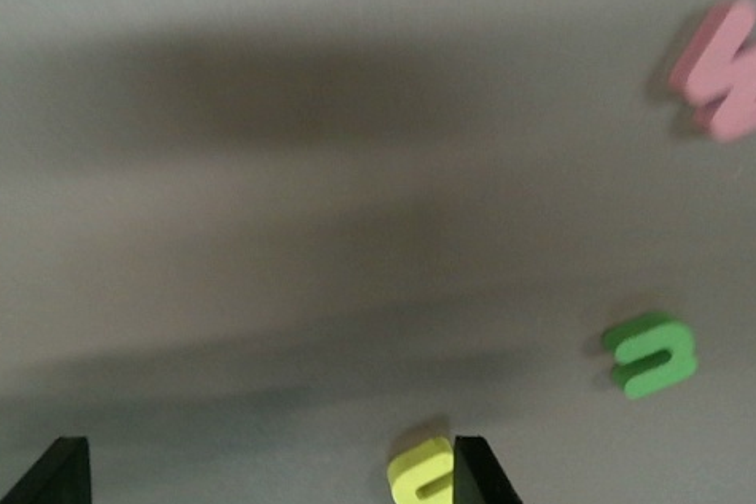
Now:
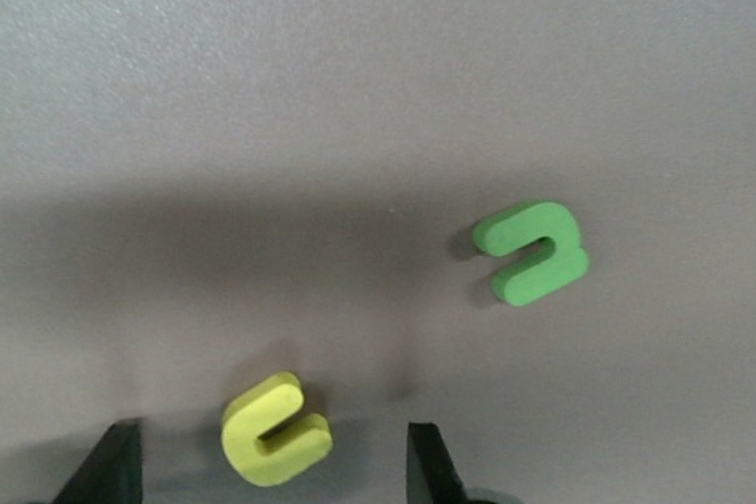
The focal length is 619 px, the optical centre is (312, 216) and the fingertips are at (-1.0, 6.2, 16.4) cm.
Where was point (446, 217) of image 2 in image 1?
[581, 324]
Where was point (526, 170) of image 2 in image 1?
[657, 290]
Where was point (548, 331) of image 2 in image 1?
[650, 410]
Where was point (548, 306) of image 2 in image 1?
[657, 398]
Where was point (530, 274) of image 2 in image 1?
[646, 375]
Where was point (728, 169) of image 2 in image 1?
out of view
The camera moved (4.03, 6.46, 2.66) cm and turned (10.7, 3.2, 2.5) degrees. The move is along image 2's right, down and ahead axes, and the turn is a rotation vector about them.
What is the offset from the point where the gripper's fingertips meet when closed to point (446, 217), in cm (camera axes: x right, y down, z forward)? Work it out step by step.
Match in image 1: (581, 324)
Lens distortion: small
Corrected for the turn = (581, 324) rotated by (-10.7, -3.2, -2.5) degrees = (560, 433)
Parallax in y = 433 - 217 = 216 px
Pixels from centre = 433 - 216 = 217 px
Depth = (focal length * move down - pixels from centre * move ahead) / parallax = (619 * 6.46 - 217 * 2.66) / 216 = (3998.74 - 577.22) / 216 = 3421.52 / 216 = 15.8 cm
Right of the camera = (x - centre x) * depth / focal length = (446 - 312) * 15.8 / 619 = 3.4 cm
Down from the camera = (y - centre y) * depth / focal length = (217 - 216) * 15.8 / 619 = 0.0 cm
From the fingertips = (right, down, depth) - fingertips = (3.4, 0.0, 15.8) - (-1.0, 6.2, 16.4) = (4.4, -6.2, -0.6) cm
Is that point where the fingertips would close? no
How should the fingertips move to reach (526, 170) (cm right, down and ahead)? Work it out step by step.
Match in image 1: (657, 290)
Lens distortion: small
Corrected for the turn = (657, 290) rotated by (-10.7, -3.2, -2.5) degrees = (630, 392)
Parallax in y = 392 - 170 = 222 px
Pixels from centre = 392 - 216 = 176 px
Depth = (focal length * move down - pixels from centre * move ahead) / parallax = (619 * 6.46 - 176 * 2.66) / 222 = (3998.74 - 468.16) / 222 = 3530.58 / 222 = 15.9 cm
Right of the camera = (x - centre x) * depth / focal length = (526 - 312) * 15.9 / 619 = 5.5 cm
Down from the camera = (y - centre y) * depth / focal length = (170 - 216) * 15.9 / 619 = -1.2 cm
From the fingertips = (right, down, depth) - fingertips = (5.5, -1.2, 15.9) - (-1.0, 6.2, 16.4) = (6.5, -7.4, -0.5) cm
Is that point where the fingertips would close? no
